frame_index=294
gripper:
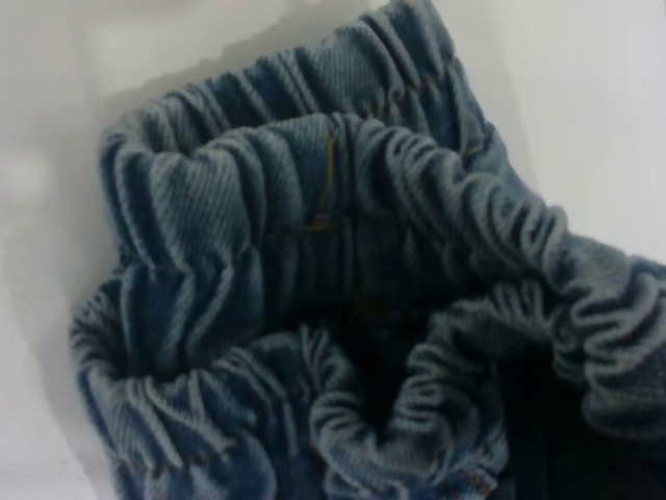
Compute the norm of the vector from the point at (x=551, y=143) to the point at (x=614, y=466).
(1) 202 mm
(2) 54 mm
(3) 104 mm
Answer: (3) 104 mm
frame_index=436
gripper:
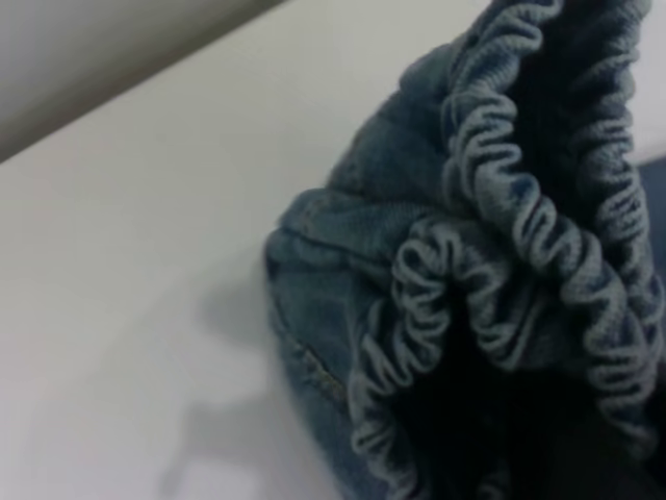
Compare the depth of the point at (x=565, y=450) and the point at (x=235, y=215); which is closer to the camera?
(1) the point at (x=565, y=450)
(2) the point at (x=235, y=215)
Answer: (1) the point at (x=565, y=450)
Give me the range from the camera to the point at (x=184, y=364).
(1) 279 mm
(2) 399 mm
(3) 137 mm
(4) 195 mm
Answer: (1) 279 mm
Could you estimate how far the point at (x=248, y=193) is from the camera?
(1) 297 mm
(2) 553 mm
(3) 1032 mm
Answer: (1) 297 mm
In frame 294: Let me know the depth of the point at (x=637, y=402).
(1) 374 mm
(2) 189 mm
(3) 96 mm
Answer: (3) 96 mm
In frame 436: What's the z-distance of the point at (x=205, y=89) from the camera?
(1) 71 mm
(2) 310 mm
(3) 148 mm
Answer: (2) 310 mm
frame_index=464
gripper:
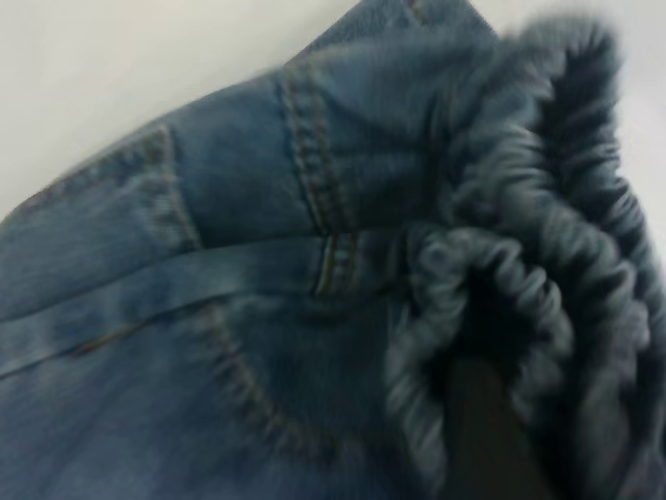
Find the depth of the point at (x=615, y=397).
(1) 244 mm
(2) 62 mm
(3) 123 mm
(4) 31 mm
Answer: (3) 123 mm
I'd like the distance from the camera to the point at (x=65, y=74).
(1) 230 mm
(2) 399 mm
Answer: (1) 230 mm
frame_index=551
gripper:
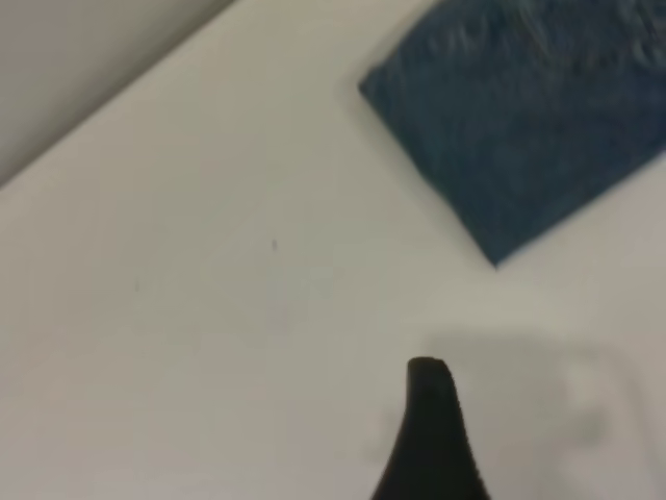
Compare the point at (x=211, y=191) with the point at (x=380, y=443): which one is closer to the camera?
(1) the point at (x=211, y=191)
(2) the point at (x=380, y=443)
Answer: (2) the point at (x=380, y=443)
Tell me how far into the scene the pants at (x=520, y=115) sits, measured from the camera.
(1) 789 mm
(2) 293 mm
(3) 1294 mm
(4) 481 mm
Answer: (4) 481 mm
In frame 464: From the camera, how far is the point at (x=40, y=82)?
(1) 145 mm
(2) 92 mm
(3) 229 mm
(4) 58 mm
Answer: (3) 229 mm
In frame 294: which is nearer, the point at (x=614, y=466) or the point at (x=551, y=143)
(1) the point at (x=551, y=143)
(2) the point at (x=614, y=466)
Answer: (2) the point at (x=614, y=466)
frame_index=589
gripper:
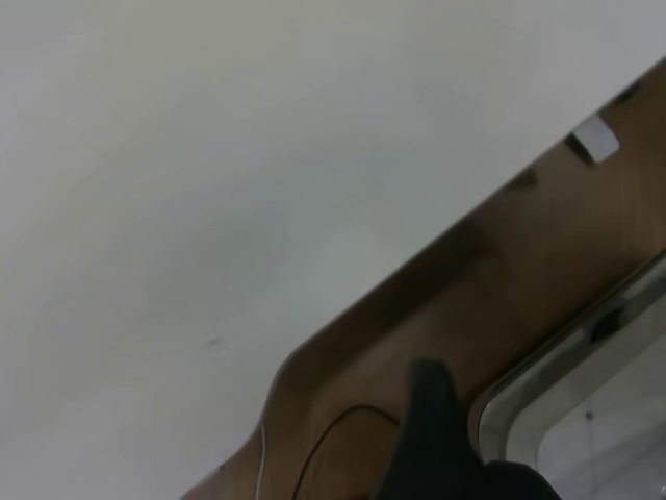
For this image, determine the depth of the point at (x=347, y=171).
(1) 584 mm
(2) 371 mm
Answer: (2) 371 mm
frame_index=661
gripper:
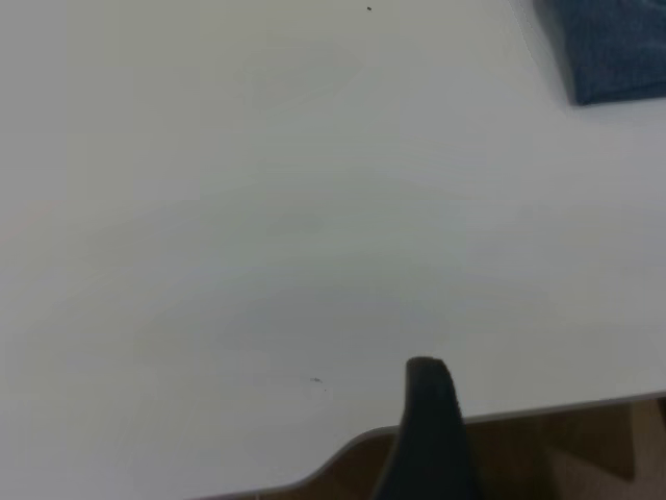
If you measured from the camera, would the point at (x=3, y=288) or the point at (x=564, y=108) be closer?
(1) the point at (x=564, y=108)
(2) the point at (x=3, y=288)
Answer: (2) the point at (x=3, y=288)
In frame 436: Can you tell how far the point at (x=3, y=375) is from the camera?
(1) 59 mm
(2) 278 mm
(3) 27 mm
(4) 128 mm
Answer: (2) 278 mm
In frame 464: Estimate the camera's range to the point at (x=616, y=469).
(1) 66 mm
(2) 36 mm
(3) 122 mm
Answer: (3) 122 mm
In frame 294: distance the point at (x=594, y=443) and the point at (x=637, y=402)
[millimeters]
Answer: 9 mm
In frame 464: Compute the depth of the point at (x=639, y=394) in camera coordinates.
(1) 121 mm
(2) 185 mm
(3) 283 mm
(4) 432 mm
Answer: (1) 121 mm
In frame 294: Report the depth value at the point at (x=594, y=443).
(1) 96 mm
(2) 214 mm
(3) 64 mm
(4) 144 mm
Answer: (1) 96 mm
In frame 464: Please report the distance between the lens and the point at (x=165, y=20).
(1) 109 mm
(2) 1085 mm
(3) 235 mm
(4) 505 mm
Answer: (3) 235 mm
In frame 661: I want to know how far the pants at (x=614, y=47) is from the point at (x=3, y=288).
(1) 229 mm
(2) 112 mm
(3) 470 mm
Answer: (3) 470 mm
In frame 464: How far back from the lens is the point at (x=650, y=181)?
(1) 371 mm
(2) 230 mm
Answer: (2) 230 mm
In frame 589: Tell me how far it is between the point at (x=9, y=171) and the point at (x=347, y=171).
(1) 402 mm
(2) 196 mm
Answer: (2) 196 mm
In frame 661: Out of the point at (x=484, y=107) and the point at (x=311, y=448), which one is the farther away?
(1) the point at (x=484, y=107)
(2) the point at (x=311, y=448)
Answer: (1) the point at (x=484, y=107)
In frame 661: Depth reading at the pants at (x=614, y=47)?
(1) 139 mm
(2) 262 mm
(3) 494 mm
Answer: (3) 494 mm
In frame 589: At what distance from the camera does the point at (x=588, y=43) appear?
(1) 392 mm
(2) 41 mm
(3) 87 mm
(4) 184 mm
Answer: (1) 392 mm
